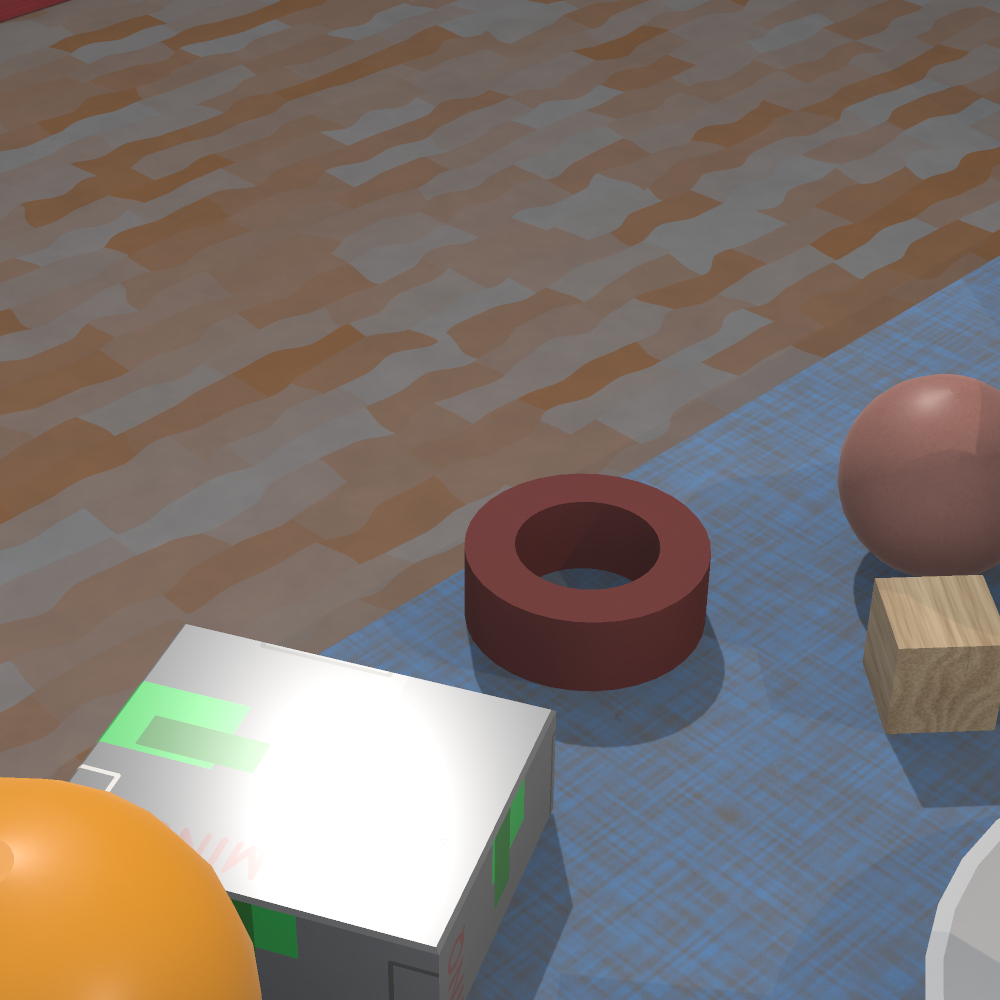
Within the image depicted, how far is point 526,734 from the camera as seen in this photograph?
0.392 m

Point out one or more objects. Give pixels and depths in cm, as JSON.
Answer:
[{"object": "box", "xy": [338, 808], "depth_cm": 37.5}, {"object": "cube", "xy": [934, 654], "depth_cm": 42.1}]

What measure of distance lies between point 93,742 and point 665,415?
67.1cm

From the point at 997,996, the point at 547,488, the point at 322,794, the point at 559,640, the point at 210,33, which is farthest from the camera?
the point at 210,33

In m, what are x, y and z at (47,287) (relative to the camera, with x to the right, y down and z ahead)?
(-0.479, -0.225, 2.190)

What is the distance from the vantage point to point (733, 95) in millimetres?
2592

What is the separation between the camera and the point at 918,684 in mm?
426

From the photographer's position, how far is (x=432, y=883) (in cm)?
36.0

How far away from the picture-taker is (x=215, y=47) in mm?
2696

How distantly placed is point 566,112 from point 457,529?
0.870 m

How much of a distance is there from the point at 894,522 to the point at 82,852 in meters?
0.214

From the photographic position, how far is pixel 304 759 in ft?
1.265

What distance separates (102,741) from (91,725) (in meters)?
1.277

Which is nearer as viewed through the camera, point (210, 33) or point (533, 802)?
point (533, 802)

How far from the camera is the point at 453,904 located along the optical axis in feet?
1.169

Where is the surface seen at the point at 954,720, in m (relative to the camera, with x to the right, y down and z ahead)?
(0.095, 0.046, 0.432)

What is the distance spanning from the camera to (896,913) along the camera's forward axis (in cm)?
39.2

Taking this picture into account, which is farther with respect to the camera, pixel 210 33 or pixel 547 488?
pixel 210 33
